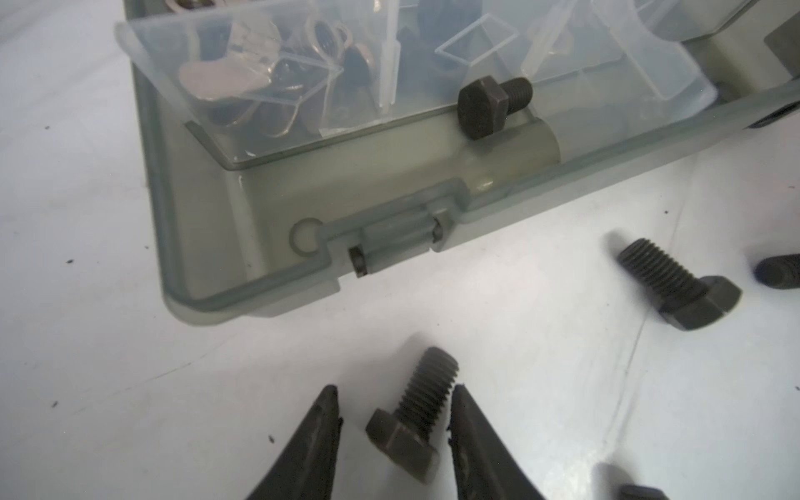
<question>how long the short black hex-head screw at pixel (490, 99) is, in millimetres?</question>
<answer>37</answer>
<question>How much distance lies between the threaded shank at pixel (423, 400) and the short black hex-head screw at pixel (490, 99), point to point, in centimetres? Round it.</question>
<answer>11</answer>
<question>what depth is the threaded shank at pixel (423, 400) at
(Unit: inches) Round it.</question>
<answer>4</answer>
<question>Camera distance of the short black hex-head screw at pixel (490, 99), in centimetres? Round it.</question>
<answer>12</answer>
